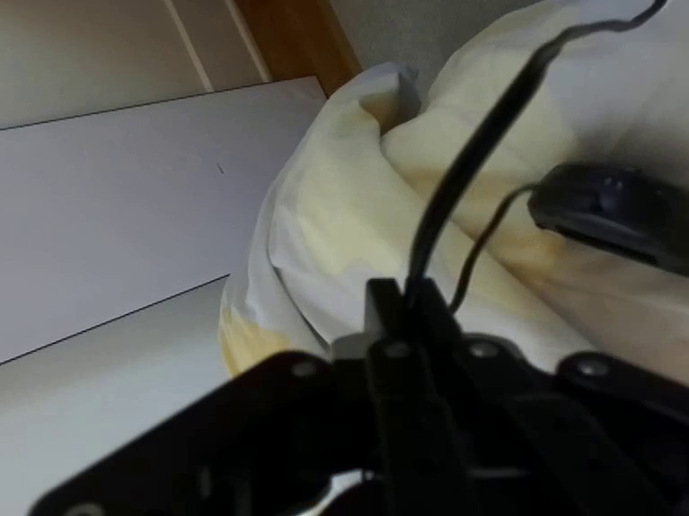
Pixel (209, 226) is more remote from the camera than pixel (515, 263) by 0.719 m.
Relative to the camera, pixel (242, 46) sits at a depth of 1.436 m.
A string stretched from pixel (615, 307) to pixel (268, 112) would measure 1.041 m.
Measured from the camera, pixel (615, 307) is 0.426 m away.
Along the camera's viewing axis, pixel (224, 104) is 1.296 m out.
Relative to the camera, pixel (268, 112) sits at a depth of 1.357 m.
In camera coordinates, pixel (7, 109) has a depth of 1.045 m.
